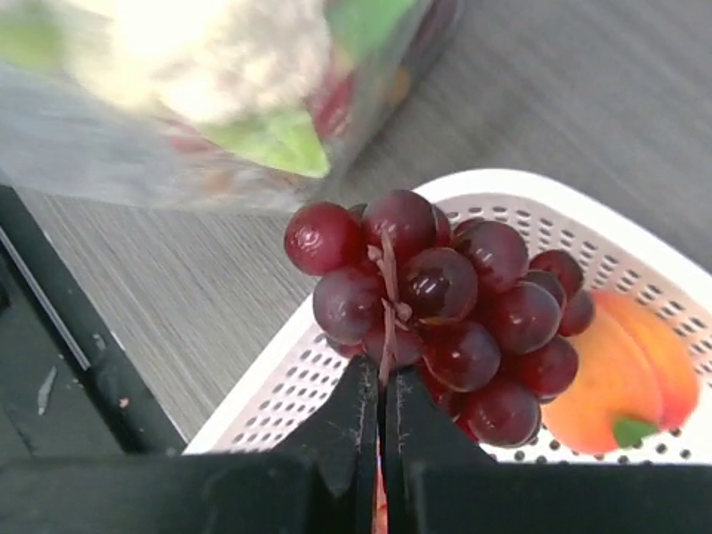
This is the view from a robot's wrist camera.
**Question:** Which sits further from the lens, the point at (683, 393) or the point at (453, 439)?
**Answer:** the point at (683, 393)

**Question:** Check whether the distance from the camera to the point at (423, 86) exceeds 8 inches. Reply YES or NO.
**Answer:** YES

**Question:** The point at (645, 141) is how far from the camera? [inches]
**Answer:** 13.1 inches

**Question:** Answer this for the image: the point at (368, 344) closer to the camera than the point at (632, 217)? Reply YES or NO.
**Answer:** YES

**Question:** How much distance lies between the point at (423, 86) and the point at (683, 393), point to point? [inches]
**Answer:** 9.5 inches

**Question:** What is the distance between the point at (645, 141) and the point at (368, 344), measured point to point? [inches]
**Answer:** 10.4 inches

